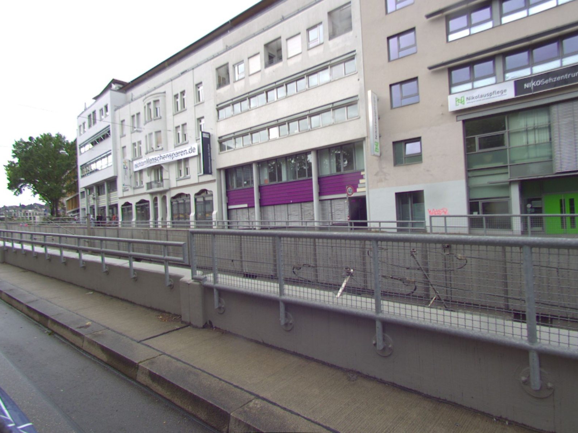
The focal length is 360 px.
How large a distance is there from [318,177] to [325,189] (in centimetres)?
117

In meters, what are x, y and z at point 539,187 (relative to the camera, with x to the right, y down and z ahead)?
(13.79, -1.53, 20.15)

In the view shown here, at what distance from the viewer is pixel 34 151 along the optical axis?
7174cm

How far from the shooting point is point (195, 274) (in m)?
17.8

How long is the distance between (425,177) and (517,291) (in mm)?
13886

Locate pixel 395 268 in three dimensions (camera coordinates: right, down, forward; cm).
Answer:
(326, 156, 1115)

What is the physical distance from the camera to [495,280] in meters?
9.42

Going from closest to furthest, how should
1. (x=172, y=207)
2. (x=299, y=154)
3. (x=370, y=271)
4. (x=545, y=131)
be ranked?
(x=370, y=271), (x=545, y=131), (x=299, y=154), (x=172, y=207)

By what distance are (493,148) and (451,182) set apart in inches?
108

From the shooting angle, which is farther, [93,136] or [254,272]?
[93,136]

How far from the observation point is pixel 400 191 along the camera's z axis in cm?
2306

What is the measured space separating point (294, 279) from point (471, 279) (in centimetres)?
616

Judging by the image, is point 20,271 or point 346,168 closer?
point 20,271

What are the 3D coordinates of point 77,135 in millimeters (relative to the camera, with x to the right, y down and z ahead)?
(-38444, -14398, 64534)

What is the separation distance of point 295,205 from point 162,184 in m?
18.6

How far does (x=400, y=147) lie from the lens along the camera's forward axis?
2328 cm

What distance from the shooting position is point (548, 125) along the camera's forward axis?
18842mm

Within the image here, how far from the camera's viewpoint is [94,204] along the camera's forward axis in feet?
180

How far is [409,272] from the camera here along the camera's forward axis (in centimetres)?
1087

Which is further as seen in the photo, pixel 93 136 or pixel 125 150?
pixel 93 136

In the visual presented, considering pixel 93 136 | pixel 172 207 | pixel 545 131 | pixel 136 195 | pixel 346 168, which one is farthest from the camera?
pixel 93 136

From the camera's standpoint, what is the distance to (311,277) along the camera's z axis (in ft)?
43.4

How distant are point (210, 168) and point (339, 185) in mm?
13978
